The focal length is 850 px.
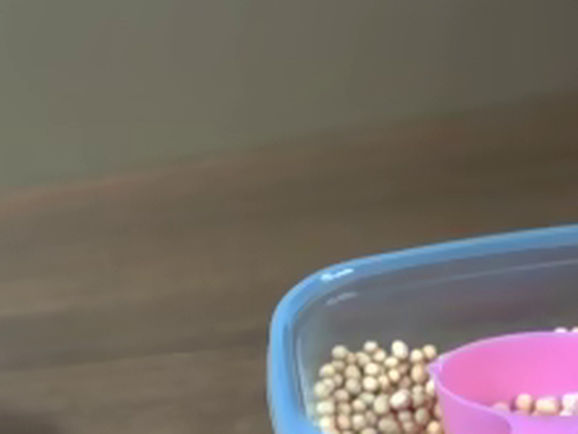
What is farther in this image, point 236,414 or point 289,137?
point 289,137

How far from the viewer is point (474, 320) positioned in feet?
1.132

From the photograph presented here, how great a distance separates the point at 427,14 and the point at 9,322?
0.344 meters

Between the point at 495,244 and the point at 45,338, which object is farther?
the point at 45,338

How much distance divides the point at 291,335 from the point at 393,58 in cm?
34.5

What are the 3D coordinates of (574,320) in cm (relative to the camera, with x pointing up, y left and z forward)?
(-3.8, -10.4, 34.5)

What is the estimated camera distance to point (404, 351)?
343 millimetres

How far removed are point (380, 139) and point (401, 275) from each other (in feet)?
0.921

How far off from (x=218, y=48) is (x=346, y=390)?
0.329 m

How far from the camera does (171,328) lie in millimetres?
445

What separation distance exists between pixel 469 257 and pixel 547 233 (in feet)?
0.098

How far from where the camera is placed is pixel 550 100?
0.624m

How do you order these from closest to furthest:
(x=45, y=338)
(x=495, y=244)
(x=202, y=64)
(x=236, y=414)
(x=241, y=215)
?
(x=495, y=244), (x=236, y=414), (x=45, y=338), (x=241, y=215), (x=202, y=64)

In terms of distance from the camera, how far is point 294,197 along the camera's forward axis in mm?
553

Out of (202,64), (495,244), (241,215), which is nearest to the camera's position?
(495,244)

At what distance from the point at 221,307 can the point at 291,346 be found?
0.520 feet

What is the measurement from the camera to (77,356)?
433 millimetres

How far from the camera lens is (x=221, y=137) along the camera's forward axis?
2.053 feet

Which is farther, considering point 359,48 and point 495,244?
point 359,48

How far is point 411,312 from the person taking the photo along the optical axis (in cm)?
34.4

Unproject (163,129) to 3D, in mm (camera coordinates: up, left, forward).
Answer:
(64, 93, 618)

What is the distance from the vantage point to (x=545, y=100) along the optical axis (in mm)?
624

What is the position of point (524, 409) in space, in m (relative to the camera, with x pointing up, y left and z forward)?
(-0.067, -0.080, 0.319)
